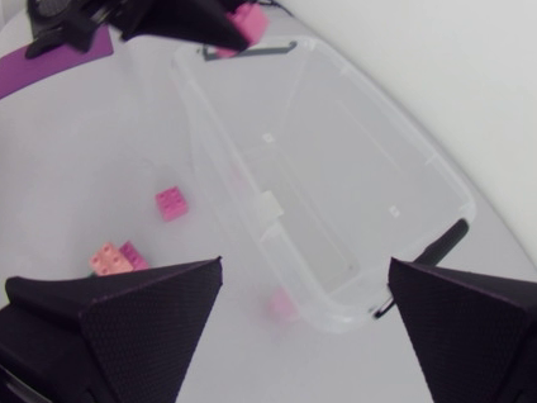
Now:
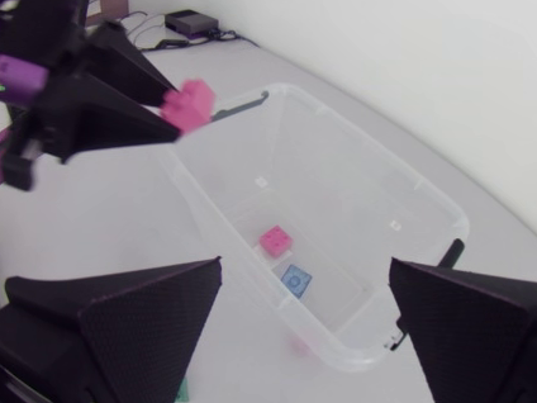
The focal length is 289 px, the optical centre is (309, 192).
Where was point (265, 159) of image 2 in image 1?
[278, 113]
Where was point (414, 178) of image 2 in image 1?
[428, 152]
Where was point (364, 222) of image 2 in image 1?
[365, 192]
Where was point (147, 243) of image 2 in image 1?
[139, 173]
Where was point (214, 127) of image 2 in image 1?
[235, 64]
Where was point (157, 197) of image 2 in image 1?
[161, 130]
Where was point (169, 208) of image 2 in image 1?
[170, 143]
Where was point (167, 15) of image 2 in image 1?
out of view
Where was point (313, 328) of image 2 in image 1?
[296, 268]
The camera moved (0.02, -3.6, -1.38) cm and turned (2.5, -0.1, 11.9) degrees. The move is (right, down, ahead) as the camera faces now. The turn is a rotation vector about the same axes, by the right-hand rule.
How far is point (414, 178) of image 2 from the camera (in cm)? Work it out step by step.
In image 1: (428, 152)
Lens distortion: too large to triangulate
Depth: about 27.8 cm
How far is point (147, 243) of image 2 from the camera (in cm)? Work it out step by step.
In image 1: (139, 173)
Lens distortion: too large to triangulate
Depth: about 35.6 cm
